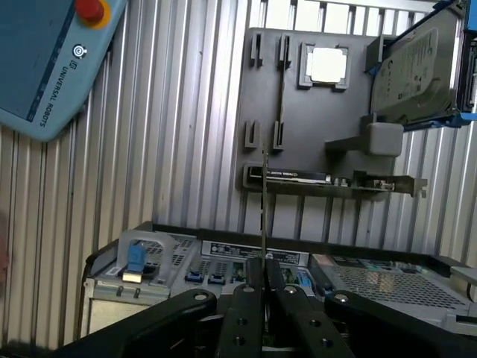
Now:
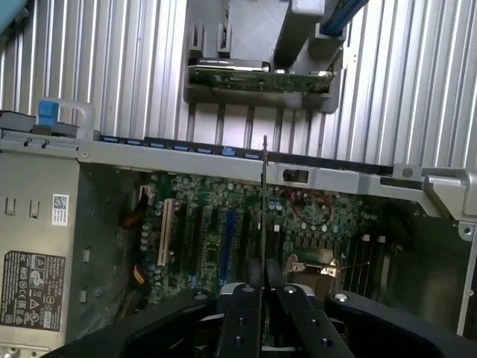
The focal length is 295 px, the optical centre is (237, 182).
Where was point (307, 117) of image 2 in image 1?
[356, 204]
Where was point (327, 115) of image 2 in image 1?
[376, 203]
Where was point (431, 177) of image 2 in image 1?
out of view
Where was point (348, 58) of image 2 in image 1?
hidden
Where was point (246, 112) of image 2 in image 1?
[296, 200]
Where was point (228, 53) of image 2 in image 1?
[283, 150]
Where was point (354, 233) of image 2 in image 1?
hidden
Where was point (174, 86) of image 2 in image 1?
[225, 174]
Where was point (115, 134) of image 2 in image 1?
[167, 222]
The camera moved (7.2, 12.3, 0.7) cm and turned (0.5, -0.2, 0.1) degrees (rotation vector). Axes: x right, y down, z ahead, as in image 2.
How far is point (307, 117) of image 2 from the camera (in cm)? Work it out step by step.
Match in image 1: (356, 204)
Lens distortion: small
Without the rotation = (356, 204) rotated by (-0.5, 0.2, -0.1) degrees = (357, 206)
Disparity in y = 206 − 117 = 89 px
Pixels from centre = 206 − 182 = 24 px
Depth = (focal length × move down − pixels from centre × move ahead) / disparity = (295 × 12.3 − 24 × 0.7) / 89 = (3628.5 − 16.8) / 89 = 3611.7 / 89 = 40.6 cm
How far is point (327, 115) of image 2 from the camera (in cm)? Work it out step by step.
Match in image 1: (376, 203)
Lens distortion: small
Without the rotation = (376, 203) rotated by (-0.5, 0.2, -0.1) degrees = (377, 205)
Disparity in y = 205 − 115 = 90 px
Pixels from centre = 205 − 182 = 23 px
Depth = (focal length × move down − pixels from centre × move ahead) / disparity = (295 × 12.3 − 23 × 0.7) / 90 = (3628.5 − 16.1) / 90 = 3612.4 / 90 = 40.1 cm
